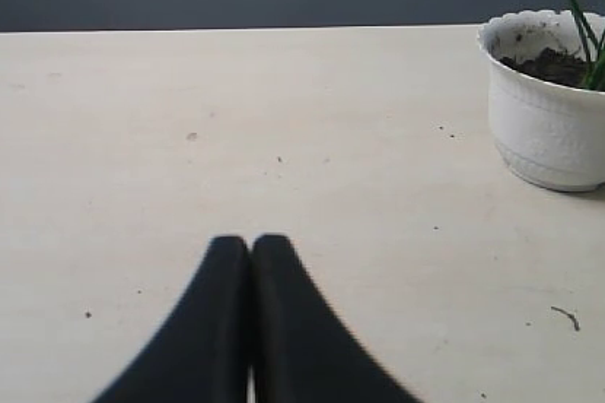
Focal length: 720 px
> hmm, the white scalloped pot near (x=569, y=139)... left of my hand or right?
Right
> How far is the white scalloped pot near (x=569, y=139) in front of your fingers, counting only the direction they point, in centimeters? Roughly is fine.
Roughly 32 centimeters
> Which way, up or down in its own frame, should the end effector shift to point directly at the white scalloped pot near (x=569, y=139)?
Down
